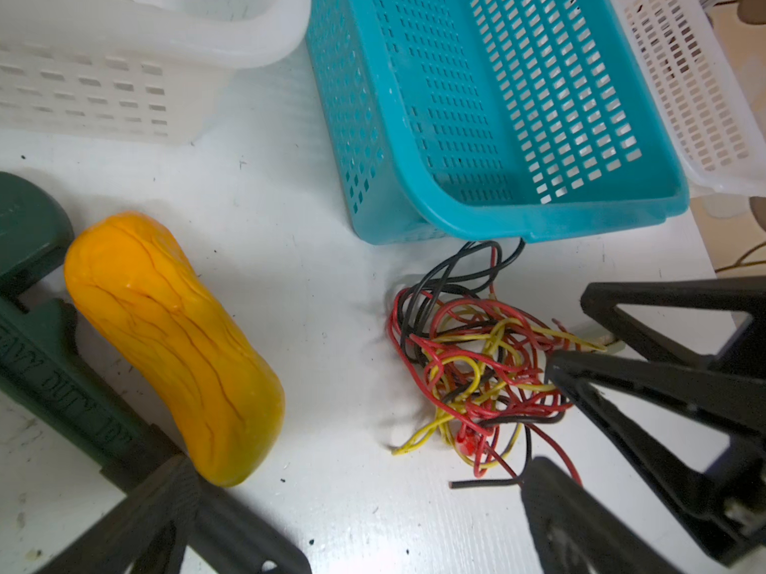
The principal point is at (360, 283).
Q1. What is the position of the orange-yellow wrinkled grip relative to the gripper's fingertip point, as x, y, z in centimetres with camera axes x right, y down, z forward?
A1. -8.7, -4.9, 3.6

